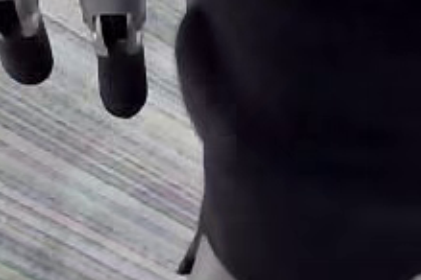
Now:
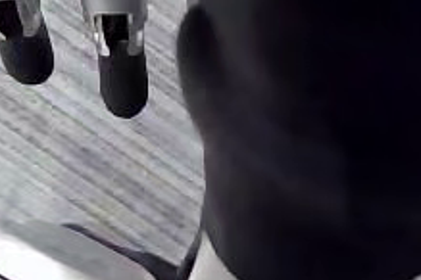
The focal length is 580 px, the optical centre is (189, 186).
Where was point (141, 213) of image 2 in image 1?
[1, 260]
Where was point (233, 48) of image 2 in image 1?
on the gripper
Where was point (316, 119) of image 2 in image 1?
on the gripper
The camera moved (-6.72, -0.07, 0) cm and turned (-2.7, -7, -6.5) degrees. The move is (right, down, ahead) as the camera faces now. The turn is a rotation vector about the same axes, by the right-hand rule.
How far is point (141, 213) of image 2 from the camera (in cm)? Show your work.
Match in image 1: (1, 260)
Lens distortion: small
Corrected for the turn = (1, 260) rotated by (2.7, 7, 6.5) degrees = (72, 213)
Parallax in x = 72 - 141 = -69 px
Pixels from centre = 72 - 189 = -117 px
Depth = (focal length * move right - pixels from centre * move ahead) / parallax = (580 * (-6.72) - (-117) * 0) / (-69) = (-3897.6 - 0) / (-69) = -3897.6 / (-69) = 56.5 cm
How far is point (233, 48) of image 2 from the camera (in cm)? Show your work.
Match in image 1: it moves with the camera, so can't triangulate
Depth: about 6.1 cm
